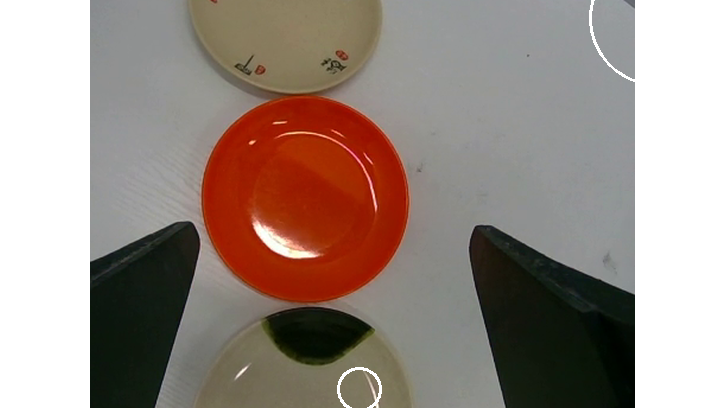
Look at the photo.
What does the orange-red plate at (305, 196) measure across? Approximately 152 mm.
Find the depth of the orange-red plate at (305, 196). Approximately 349 mm.
